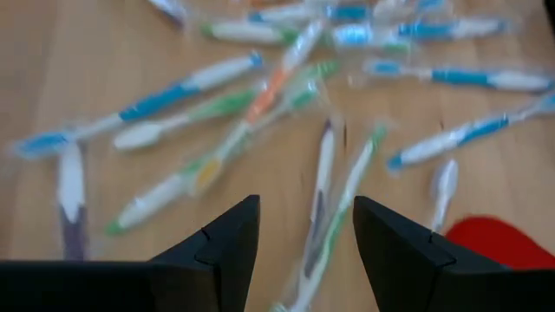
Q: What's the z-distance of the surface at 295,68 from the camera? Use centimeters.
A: approx. 23.0 centimeters
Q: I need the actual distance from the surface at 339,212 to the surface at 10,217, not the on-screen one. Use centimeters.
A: approx. 22.9 centimeters
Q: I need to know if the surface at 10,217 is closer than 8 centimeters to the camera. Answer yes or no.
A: no
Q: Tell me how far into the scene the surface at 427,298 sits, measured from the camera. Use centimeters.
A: approx. 6.2 centimeters
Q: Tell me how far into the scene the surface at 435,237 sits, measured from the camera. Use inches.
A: approx. 2.8 inches
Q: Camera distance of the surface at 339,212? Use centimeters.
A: approx. 21.2 centimeters
